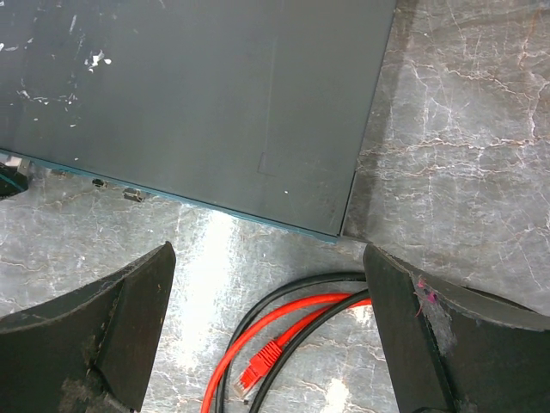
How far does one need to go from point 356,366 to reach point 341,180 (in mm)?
134

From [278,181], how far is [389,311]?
4.42 inches

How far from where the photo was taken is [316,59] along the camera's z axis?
21.1 cm

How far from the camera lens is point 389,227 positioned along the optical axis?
0.239 meters

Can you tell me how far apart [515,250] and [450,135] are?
3.52 inches

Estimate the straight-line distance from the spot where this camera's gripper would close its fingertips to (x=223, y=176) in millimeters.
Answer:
83

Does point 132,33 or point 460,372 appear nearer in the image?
point 460,372

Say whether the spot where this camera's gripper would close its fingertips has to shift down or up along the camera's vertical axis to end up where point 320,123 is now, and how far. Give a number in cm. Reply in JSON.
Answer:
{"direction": "up", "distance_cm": 7.3}

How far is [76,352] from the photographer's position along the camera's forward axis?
7.5cm

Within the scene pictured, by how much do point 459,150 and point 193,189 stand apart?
18.5 centimetres

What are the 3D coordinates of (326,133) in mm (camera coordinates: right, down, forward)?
(33, -45, 207)

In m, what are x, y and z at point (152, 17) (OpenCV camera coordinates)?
(-0.084, -0.132, 0.232)

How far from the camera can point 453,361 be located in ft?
0.254

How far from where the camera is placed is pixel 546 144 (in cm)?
22.6

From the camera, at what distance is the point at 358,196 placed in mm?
244

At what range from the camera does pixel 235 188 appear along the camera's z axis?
21.4 cm

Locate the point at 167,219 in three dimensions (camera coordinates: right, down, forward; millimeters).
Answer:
(-84, 10, 266)

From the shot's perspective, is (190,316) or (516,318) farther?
(190,316)

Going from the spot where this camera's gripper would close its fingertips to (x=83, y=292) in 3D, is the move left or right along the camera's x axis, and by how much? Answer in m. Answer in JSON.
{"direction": "left", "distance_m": 0.051}

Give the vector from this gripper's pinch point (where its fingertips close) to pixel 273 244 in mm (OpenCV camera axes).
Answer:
(2, 7, 102)

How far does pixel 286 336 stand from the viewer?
23.8 cm

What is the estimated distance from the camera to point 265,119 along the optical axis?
8.41 inches

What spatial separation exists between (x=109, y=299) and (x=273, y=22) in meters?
0.198

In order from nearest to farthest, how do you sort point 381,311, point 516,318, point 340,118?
point 516,318
point 381,311
point 340,118

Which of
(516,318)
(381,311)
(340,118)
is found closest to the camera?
(516,318)

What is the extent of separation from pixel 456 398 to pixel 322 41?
0.201 metres

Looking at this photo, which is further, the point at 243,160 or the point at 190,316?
the point at 190,316
